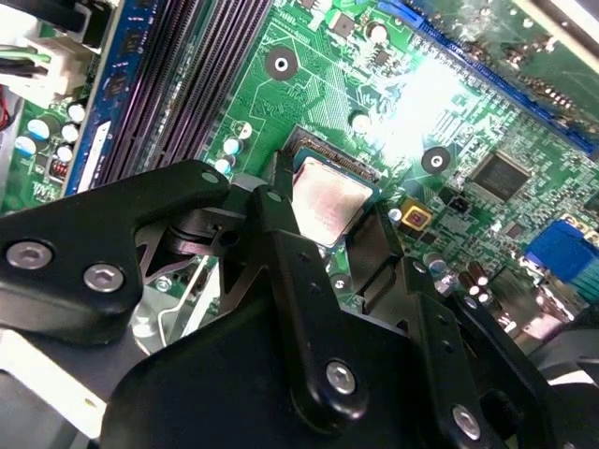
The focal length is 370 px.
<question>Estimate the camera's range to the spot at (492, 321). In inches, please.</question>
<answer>4.7 in</answer>
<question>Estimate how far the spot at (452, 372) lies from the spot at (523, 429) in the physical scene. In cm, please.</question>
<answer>3.0 cm</answer>
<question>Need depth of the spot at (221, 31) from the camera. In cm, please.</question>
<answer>13.0 cm</answer>
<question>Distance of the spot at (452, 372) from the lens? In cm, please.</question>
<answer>8.1 cm</answer>
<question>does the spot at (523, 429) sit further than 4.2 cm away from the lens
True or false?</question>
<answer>True</answer>
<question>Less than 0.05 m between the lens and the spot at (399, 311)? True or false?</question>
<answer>False</answer>
